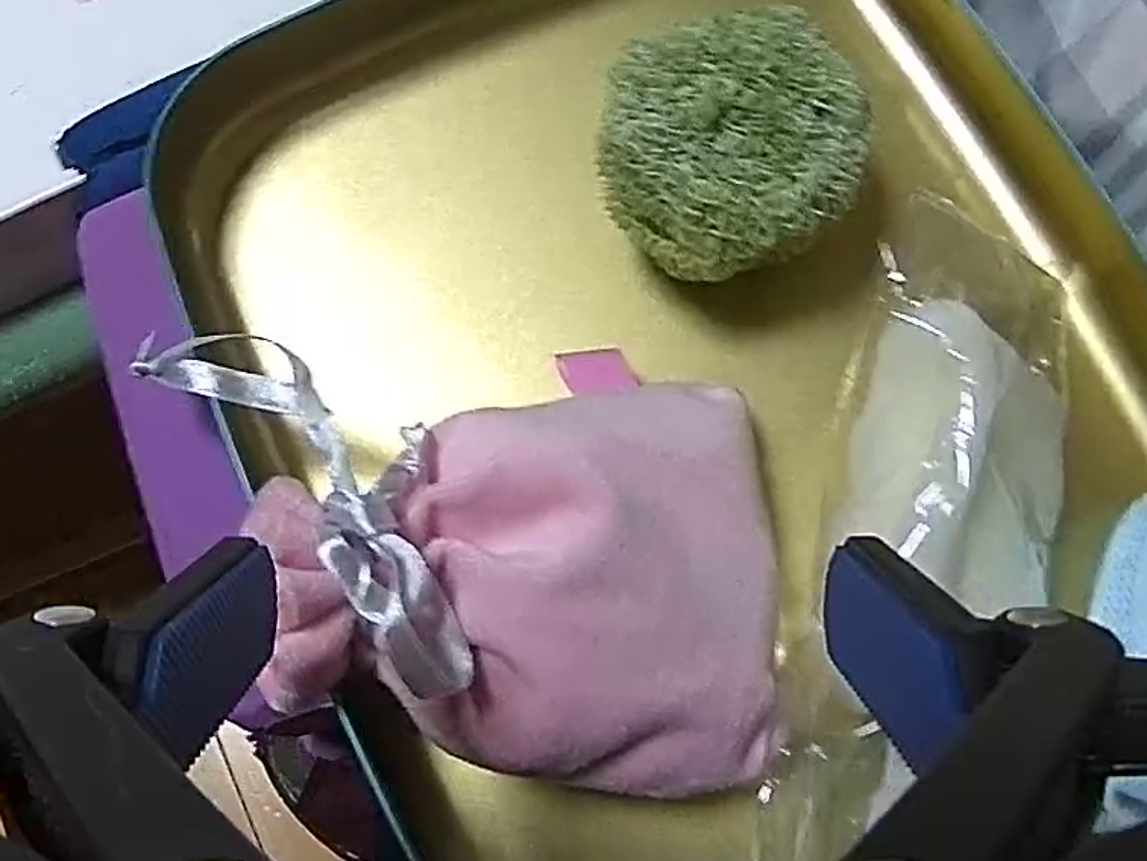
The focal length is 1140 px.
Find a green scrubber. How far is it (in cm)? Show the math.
Position in the image: (732, 161)
Edge pixels: (601, 187), (867, 98)
Size in the image = √((867 − 601)² + (187 − 98)²) = 280 px
Actual size ≈ 6.1 cm
Distance = focal length × actual size / size in the image = 1140 × 6.1 / 280 = 24.8 cm
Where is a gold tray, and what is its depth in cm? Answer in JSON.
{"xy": [395, 214], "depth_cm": 27.6}
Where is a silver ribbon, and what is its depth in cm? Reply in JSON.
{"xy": [366, 565], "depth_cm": 18.8}
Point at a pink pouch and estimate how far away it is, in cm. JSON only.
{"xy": [609, 597], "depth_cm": 19.3}
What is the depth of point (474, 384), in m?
0.258
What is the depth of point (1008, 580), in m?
0.213
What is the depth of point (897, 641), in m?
0.114
